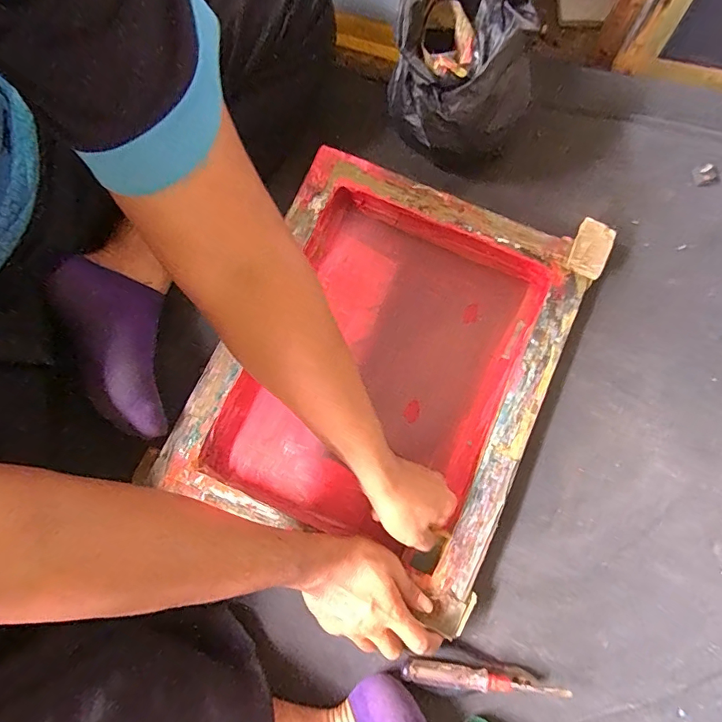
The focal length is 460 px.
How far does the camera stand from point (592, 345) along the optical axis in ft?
1.90

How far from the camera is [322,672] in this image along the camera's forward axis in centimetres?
49.0

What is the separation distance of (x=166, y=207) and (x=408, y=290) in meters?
0.36

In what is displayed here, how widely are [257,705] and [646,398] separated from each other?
0.54m

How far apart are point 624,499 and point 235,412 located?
47.0 centimetres

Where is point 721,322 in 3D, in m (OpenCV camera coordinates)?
(0.458, -0.049, 0.585)

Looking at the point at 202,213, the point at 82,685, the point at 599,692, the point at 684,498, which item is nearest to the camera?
the point at 202,213

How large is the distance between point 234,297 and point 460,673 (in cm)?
43.7

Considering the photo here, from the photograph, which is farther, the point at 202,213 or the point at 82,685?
the point at 82,685

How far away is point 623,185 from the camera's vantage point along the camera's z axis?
610mm

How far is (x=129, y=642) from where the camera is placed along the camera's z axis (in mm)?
420

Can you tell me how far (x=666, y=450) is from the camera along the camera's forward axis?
1.805ft

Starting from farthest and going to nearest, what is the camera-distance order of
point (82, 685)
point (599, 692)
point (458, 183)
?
point (458, 183) > point (599, 692) > point (82, 685)

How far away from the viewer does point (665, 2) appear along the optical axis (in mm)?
682

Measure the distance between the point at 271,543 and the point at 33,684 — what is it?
8.12 inches

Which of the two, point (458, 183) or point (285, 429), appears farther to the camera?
point (458, 183)

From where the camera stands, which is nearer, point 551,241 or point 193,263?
point 193,263

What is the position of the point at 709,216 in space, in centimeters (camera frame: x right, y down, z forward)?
(45.8, -19.0, 60.7)

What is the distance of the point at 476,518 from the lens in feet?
1.67

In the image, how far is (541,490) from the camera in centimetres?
54.2

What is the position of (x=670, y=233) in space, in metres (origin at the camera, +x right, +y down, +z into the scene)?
(0.405, -0.167, 0.603)

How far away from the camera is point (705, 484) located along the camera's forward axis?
0.54 meters

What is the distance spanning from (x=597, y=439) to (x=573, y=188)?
0.33 m
